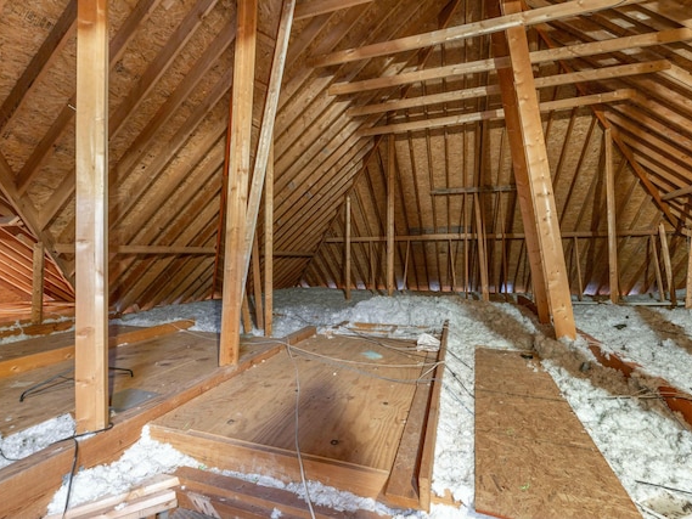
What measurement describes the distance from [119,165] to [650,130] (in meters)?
6.87

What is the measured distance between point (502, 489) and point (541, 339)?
213 centimetres

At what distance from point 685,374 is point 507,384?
3.99 ft

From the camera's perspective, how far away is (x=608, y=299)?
7.10m

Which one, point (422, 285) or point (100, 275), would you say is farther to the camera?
point (422, 285)

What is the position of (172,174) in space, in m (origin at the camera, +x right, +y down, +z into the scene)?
(-2.06, -1.02, 4.02)

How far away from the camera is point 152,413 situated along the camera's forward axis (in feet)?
6.04

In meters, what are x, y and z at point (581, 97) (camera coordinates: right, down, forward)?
(3.39, -2.32, 4.58)

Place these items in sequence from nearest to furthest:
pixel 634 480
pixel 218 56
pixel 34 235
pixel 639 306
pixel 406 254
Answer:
pixel 634 480 → pixel 218 56 → pixel 34 235 → pixel 639 306 → pixel 406 254

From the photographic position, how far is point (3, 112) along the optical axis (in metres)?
2.85

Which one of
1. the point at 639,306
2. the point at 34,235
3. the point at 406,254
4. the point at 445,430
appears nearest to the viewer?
the point at 445,430

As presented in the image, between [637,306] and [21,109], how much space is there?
26.2ft

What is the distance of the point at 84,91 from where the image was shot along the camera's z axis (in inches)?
57.8

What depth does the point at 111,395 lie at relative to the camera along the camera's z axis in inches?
81.4

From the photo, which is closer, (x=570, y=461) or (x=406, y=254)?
(x=570, y=461)

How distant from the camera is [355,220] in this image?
8176 mm

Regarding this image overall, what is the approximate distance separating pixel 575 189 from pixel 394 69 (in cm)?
425

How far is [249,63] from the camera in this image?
7.95 feet

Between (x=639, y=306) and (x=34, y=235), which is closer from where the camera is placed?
(x=34, y=235)

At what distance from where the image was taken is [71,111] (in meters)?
2.91

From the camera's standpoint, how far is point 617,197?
237 inches

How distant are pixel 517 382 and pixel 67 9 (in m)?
4.16

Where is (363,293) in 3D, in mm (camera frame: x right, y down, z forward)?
(460, 879, 8488)
